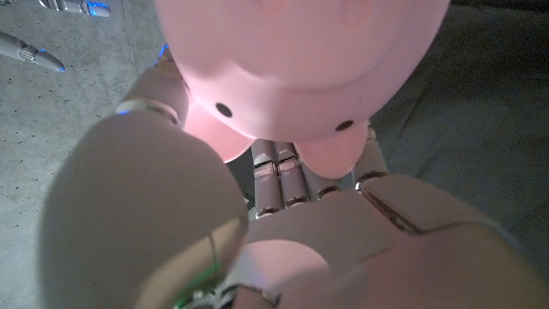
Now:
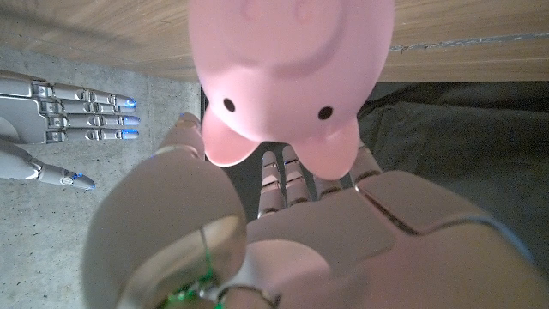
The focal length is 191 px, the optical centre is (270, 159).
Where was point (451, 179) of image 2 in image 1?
[460, 99]
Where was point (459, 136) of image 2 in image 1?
[484, 48]
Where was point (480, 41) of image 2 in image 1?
out of view
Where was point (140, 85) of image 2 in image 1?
out of view
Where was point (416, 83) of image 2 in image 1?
out of view
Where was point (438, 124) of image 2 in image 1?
[464, 33]
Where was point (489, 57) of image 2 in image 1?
out of view
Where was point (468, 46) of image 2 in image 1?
out of view
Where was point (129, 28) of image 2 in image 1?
out of view
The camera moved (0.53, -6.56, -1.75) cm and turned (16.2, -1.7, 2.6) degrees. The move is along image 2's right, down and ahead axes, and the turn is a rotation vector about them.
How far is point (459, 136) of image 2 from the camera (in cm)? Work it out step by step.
Match in image 1: (484, 48)
Lens distortion: small, but non-square pixels can throw off triangulation
Depth ≈ 44.3 cm
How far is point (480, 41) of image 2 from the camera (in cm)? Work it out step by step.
Match in image 1: out of view, so can't triangulate
Depth ≈ 22.9 cm
